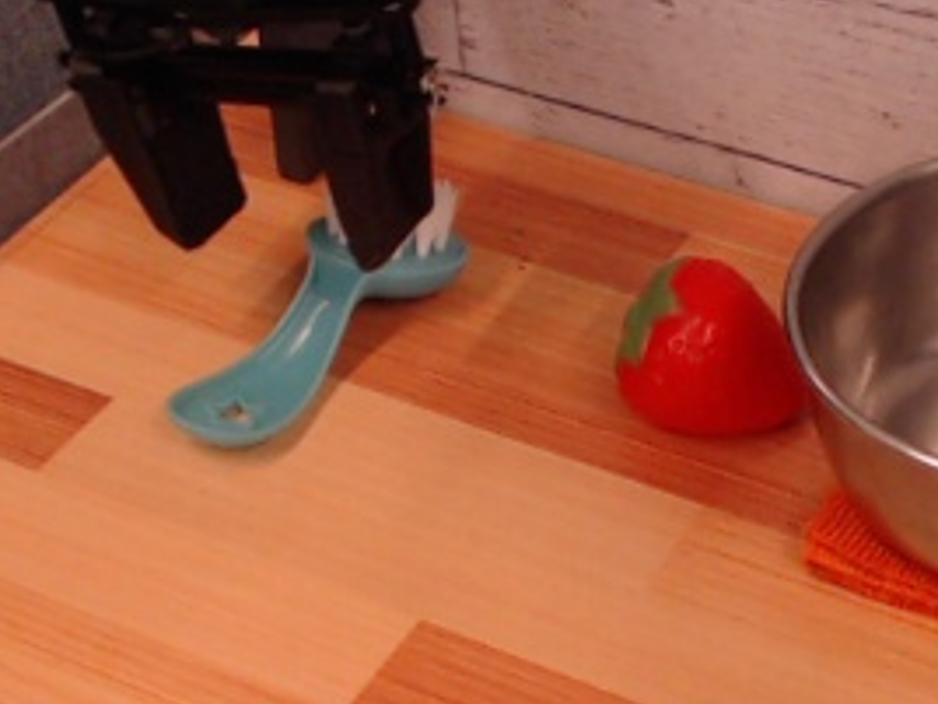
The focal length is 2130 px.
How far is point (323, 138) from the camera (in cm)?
47.4
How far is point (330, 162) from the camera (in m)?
0.478
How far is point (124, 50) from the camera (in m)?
0.494
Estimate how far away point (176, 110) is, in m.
0.515
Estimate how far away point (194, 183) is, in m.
0.519
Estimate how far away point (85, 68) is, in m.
0.490
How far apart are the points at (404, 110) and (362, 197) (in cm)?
2.4
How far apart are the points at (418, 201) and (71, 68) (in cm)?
8.4
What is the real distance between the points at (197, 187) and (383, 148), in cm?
7.0
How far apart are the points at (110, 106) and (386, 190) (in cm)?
7.1
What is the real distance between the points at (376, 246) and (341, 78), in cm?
4.3
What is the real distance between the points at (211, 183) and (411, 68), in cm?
8.4
